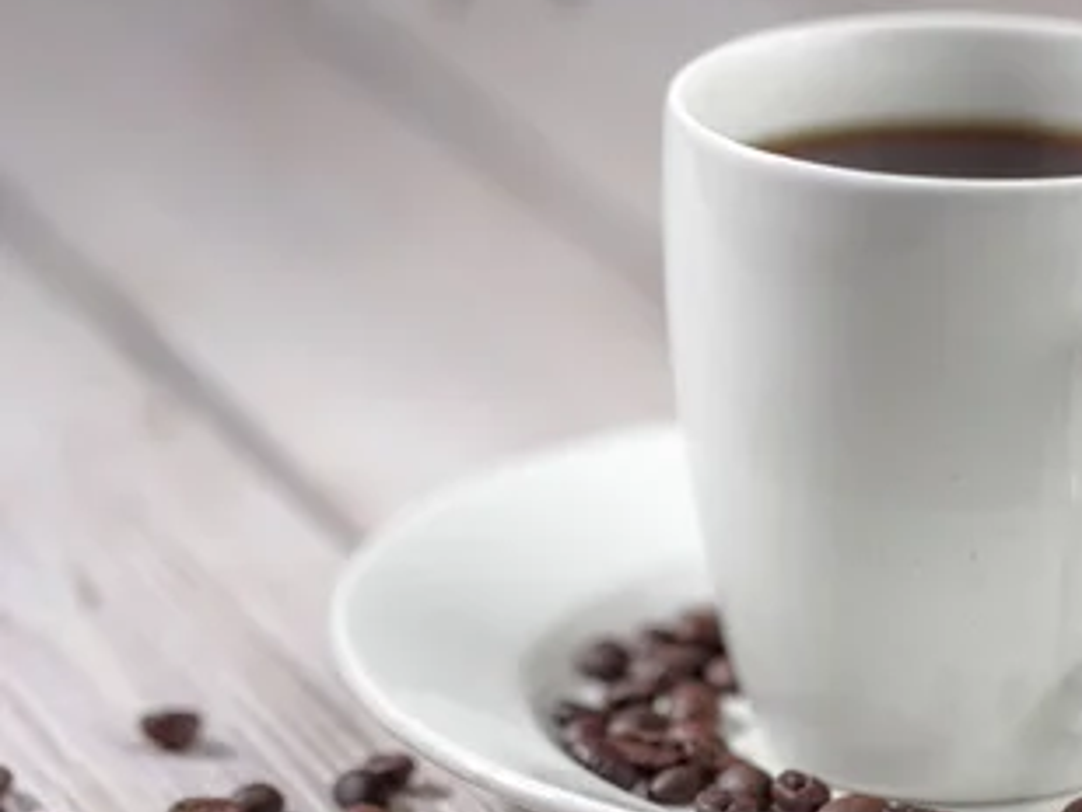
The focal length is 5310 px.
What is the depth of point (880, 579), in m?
0.716
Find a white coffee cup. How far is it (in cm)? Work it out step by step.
Location: (975, 400)
Endpoints: (947, 15), (1010, 792)
Size in the image = √((1010 − 947)² + (792 − 15)²) = 780 px
Real size ≈ 10.5 cm
Depth = focal length × real size ÷ size in the image = 5310 × 10.5 ÷ 780 = 71.5 cm
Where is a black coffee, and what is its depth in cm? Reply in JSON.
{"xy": [975, 152], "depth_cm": 75.8}
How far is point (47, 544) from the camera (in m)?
0.850
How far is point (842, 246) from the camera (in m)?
0.701
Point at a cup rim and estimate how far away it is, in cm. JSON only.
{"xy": [968, 22], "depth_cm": 76.0}
